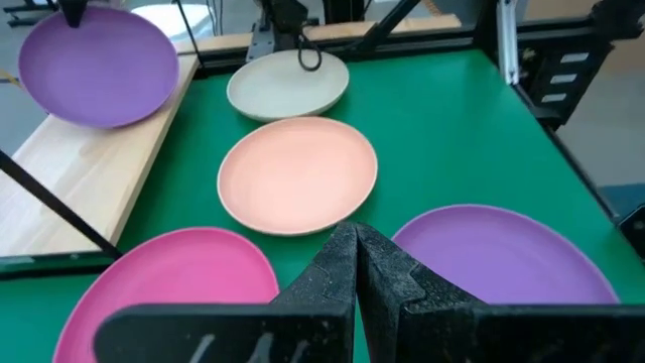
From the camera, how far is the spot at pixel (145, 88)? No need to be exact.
The spot at pixel (145, 88) lies at roughly 0.47 metres from the camera.

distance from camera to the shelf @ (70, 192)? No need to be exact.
The picture puts the shelf @ (70, 192) at a depth of 0.37 metres.

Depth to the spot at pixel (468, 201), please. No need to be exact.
In this image, the depth of the spot at pixel (468, 201) is roughly 0.37 metres.

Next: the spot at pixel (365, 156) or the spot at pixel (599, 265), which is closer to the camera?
Out of the spot at pixel (365, 156) and the spot at pixel (599, 265), closest to the camera is the spot at pixel (599, 265).

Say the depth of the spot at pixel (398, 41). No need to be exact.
Relative to the camera, the spot at pixel (398, 41) sits at a depth of 0.62 metres.

